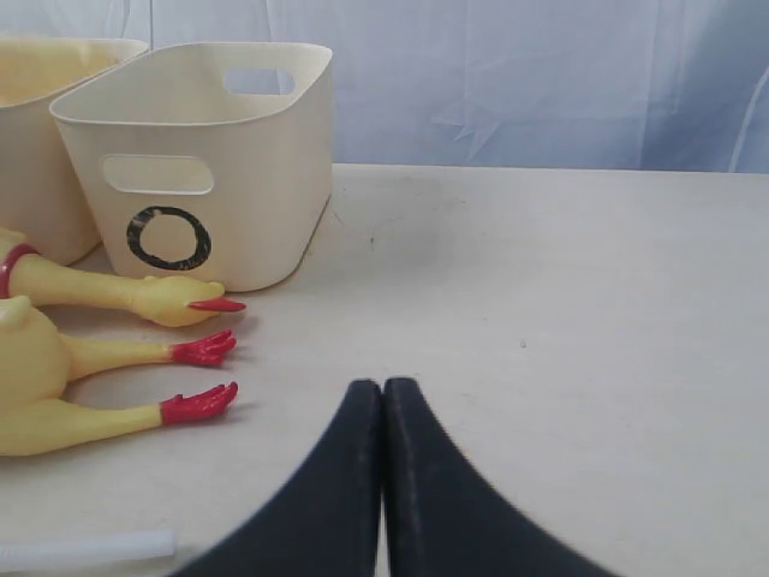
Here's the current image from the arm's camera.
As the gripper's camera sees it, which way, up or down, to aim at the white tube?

down

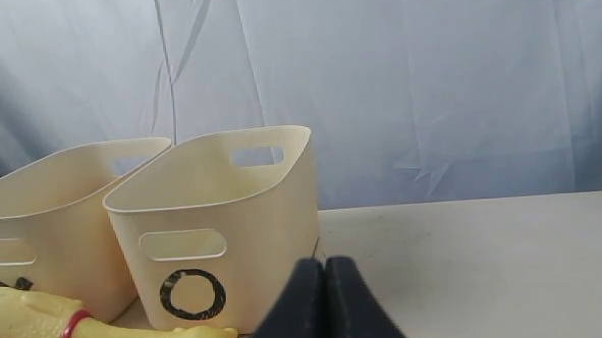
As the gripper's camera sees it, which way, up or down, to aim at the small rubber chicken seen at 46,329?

down

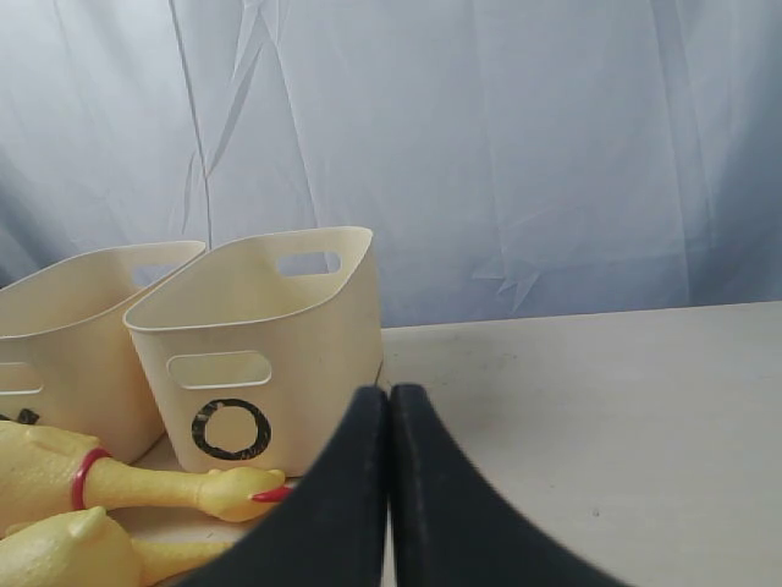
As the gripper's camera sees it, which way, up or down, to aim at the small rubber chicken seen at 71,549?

down

